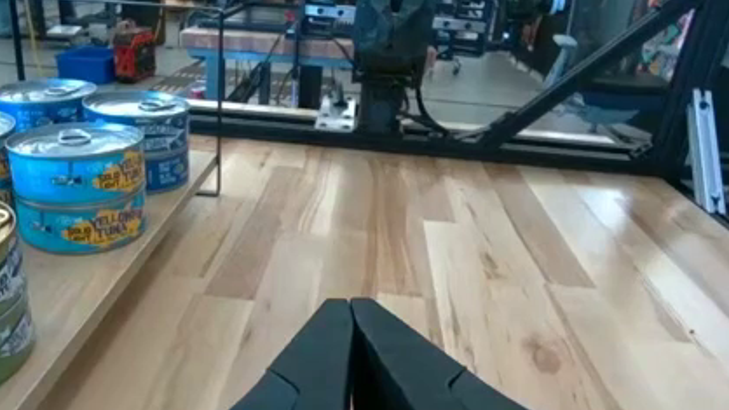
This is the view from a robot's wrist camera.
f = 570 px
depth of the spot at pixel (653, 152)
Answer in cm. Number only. 75.9
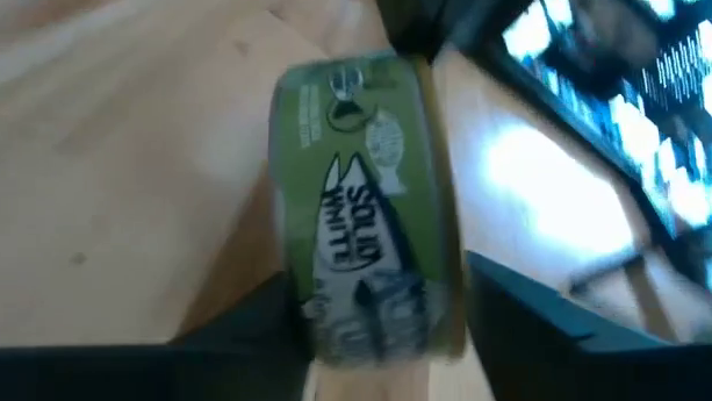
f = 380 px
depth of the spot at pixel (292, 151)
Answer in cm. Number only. 7.6
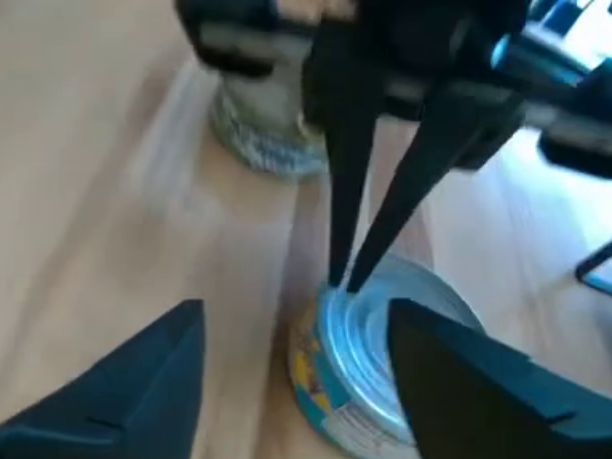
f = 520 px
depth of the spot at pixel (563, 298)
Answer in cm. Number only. 34.1
